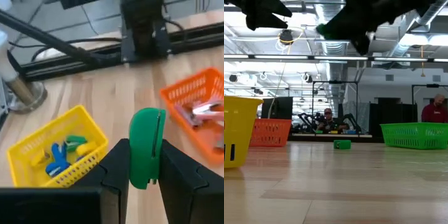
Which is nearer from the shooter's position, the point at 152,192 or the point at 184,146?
the point at 152,192

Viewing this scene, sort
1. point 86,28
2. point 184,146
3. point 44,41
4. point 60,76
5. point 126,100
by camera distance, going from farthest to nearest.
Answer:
1. point 86,28
2. point 60,76
3. point 44,41
4. point 126,100
5. point 184,146

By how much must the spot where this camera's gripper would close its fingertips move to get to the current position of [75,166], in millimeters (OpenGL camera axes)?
(-71, -64, -198)

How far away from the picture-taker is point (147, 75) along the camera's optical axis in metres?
0.473

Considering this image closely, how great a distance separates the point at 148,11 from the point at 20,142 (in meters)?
0.357

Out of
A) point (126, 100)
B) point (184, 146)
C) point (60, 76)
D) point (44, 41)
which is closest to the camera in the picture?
point (184, 146)

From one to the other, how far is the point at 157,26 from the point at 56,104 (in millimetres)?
337

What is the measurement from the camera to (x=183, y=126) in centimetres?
32.2

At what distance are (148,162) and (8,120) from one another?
49.2cm

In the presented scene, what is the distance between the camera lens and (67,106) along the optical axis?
0.479 m

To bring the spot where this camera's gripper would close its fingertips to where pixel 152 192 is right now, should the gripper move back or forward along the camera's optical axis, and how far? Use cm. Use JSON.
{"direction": "forward", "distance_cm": 19.0}

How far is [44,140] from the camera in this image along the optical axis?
383 mm

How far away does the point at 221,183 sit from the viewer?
5.9 centimetres

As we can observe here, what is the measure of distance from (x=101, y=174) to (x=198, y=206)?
0.102ft

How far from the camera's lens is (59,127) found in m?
0.384

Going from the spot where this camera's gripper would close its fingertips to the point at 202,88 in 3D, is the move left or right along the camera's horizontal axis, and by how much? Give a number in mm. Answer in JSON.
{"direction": "right", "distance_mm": 153}

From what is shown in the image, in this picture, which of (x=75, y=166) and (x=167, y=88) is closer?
(x=75, y=166)

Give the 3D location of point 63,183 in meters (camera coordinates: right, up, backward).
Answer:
(-0.075, -0.112, -0.321)

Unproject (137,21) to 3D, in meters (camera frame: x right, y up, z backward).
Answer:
(0.055, 0.196, -0.436)

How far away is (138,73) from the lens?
0.487 metres

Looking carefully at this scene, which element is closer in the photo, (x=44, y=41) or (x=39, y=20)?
(x=44, y=41)

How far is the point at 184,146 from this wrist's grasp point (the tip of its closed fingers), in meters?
0.248

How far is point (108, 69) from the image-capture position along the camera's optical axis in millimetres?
532

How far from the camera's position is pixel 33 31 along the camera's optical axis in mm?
473

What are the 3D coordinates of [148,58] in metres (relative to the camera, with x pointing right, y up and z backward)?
(0.090, 0.132, -0.496)

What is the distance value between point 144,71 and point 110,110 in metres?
0.136

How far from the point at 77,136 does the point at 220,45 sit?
1.295 feet
